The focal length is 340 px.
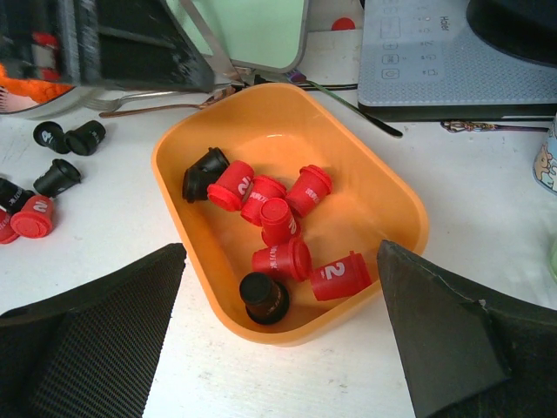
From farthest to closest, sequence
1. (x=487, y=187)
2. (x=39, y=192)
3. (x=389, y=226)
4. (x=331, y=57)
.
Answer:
(x=331, y=57) → (x=39, y=192) → (x=487, y=187) → (x=389, y=226)

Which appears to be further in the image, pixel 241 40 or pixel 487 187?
pixel 241 40

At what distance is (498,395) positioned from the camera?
7.0cm

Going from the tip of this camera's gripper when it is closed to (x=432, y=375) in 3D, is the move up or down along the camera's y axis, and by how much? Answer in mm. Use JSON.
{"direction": "down", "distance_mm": 29}

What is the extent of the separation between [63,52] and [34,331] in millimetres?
147

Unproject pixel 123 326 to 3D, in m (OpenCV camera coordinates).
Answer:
(-0.045, 0.033, 0.096)

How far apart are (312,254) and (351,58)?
0.30 metres

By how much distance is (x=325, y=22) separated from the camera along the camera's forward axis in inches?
21.69

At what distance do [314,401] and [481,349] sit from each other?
19.8cm

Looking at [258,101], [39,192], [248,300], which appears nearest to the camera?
[248,300]

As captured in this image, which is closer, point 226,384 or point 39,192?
point 226,384

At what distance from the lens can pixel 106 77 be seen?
0.17m

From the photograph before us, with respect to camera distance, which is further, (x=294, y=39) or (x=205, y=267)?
(x=294, y=39)

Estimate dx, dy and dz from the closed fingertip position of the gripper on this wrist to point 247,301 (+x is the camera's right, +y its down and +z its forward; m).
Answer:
(-0.018, 0.047, 0.097)

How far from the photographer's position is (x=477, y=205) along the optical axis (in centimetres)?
30.6

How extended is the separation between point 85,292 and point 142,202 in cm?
30.6

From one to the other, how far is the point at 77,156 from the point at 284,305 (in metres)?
0.36

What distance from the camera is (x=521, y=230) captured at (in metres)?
0.29

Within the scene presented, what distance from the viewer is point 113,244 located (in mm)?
352

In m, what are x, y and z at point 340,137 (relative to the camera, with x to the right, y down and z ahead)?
(0.053, -0.065, 0.302)

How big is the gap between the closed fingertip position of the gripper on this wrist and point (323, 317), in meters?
0.08

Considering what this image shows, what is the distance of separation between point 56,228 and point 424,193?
0.39 meters

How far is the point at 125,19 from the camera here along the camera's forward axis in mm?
172

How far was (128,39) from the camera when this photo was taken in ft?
0.57

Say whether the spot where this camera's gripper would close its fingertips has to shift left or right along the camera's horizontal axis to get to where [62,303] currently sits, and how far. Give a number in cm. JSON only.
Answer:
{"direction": "left", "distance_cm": 4.8}

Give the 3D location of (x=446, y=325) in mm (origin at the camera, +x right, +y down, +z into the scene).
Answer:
(43, 30, 89)

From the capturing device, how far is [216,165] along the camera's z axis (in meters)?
0.35
